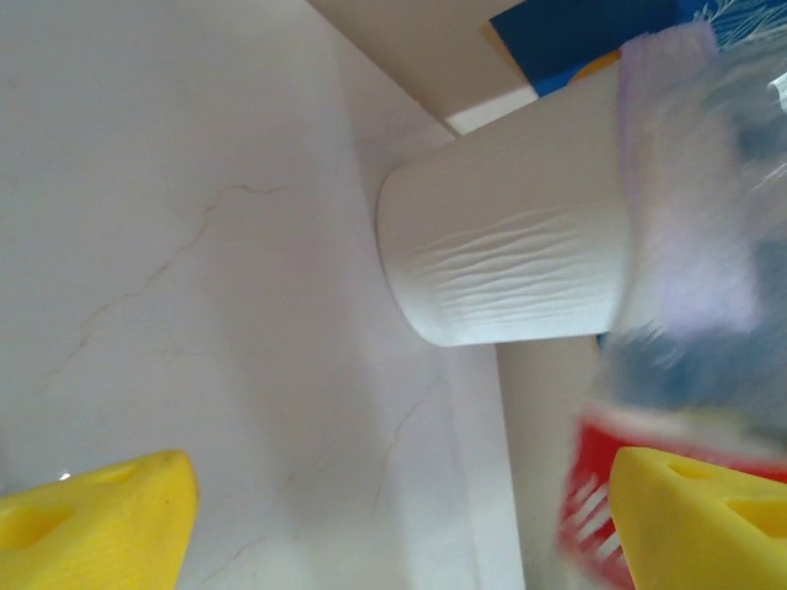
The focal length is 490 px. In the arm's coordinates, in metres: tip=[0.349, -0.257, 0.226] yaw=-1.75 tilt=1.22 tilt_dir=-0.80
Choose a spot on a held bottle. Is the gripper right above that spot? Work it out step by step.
Held bottle: pixel (689, 307)
Going straight down, the gripper lands: left of the picture
Error right in the picture ≈ 0.325 m
Error up in the picture ≈ 0.133 m
Picture right, in the arm's axes = (cos(yaw), sin(yaw)) = (cos(-1.75), sin(-1.75)) = (-0.178, -0.984)
Picture up, in the arm's axes = (-sin(yaw), cos(yaw)) = (0.984, -0.178)
Move = error right × picture right + error up × picture up = 0.325 × (-0.178, -0.984) + 0.133 × (0.984, -0.178) = (0.073, -0.343) m
Goal = tip + move = (0.349, -0.257) + (0.073, -0.343) = (0.422, -0.600) m
Distance to move = √(0.073² + (-0.343)²) = 0.351 m
Lined up (within 0.02 m)? 0.351 ≥ 0.02, so no
